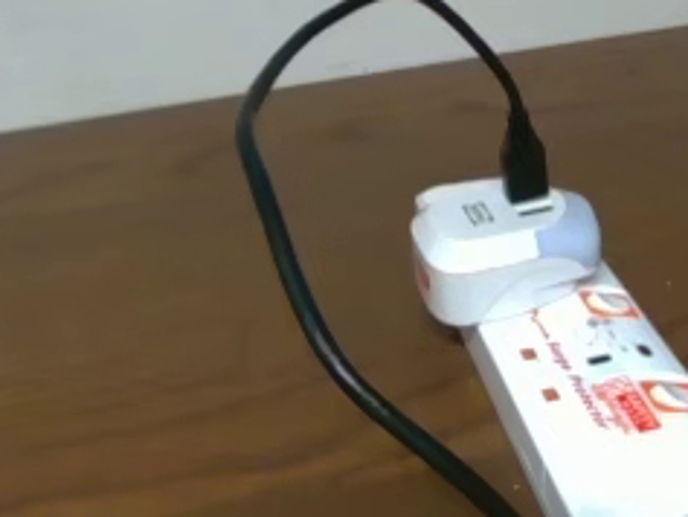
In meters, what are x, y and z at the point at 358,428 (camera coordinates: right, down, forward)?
(0.006, 0.062, 0.347)

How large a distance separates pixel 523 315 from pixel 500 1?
334 mm

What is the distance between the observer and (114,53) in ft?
1.947

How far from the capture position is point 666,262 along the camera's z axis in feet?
1.346

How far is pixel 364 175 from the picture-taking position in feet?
1.662

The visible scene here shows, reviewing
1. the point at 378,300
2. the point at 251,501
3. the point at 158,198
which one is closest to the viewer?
the point at 251,501

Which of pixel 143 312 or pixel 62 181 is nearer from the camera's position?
pixel 143 312

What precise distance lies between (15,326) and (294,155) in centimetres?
18.2

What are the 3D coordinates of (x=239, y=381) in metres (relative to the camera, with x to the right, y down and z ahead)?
(-0.040, 0.048, 0.378)

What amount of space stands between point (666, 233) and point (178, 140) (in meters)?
0.293

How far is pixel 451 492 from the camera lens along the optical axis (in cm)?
31.6

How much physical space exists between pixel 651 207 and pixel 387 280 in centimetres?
13.8

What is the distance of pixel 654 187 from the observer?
18.37 inches

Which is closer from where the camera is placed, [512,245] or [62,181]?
[512,245]

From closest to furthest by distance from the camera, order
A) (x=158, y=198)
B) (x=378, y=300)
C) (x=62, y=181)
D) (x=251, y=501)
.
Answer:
(x=251, y=501) → (x=378, y=300) → (x=158, y=198) → (x=62, y=181)

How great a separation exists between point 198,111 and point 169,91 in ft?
0.087

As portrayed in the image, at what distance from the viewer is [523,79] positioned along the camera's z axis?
596 millimetres

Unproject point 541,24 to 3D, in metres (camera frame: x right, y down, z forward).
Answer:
(0.135, -0.159, 0.626)

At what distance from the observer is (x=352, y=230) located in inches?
18.18

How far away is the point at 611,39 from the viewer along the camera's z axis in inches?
25.12

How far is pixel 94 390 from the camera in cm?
38.4

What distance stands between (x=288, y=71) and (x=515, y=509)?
15.16 inches

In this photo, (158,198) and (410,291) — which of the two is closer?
(410,291)
